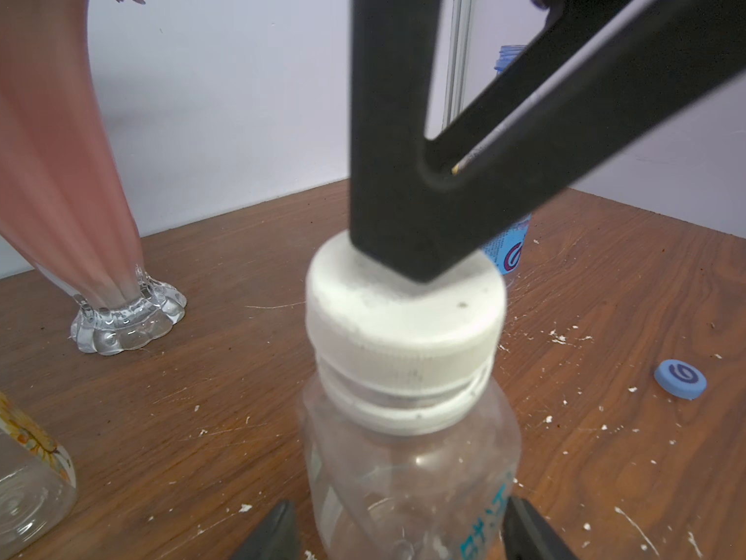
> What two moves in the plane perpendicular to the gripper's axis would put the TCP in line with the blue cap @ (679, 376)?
Right: 230 millimetres and down: 69 millimetres
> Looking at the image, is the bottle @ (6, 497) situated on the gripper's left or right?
Left
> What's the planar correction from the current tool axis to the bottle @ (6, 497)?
Left: 202 millimetres and down: 65 millimetres
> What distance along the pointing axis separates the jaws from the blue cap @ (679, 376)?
Roughly 155 millimetres
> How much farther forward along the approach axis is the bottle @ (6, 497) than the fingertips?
Roughly 51 millimetres
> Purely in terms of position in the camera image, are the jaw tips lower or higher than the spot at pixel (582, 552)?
Higher
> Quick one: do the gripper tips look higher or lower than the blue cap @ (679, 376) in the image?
Lower
